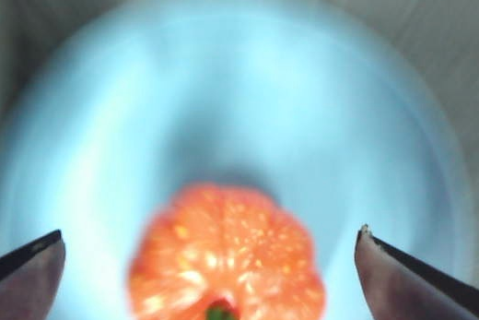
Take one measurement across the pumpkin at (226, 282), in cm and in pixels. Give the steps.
Actual size ≈ 7.1 cm
Endpoints: (128, 274), (324, 291)
Apparent size = √((324 - 128)² + (291 - 274)²) = 197 px
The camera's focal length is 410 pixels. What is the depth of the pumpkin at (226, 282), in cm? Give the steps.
Distance from the camera = focal length · actual size / apparent size = 410 · 7.1 / 197 = 14.8 cm
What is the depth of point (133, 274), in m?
0.152
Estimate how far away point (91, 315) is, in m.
0.199
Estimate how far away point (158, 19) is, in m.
0.181
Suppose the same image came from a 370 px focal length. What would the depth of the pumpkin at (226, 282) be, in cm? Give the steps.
Distance from the camera = focal length · actual size / apparent size = 370 · 7.1 / 197 = 13.3 cm
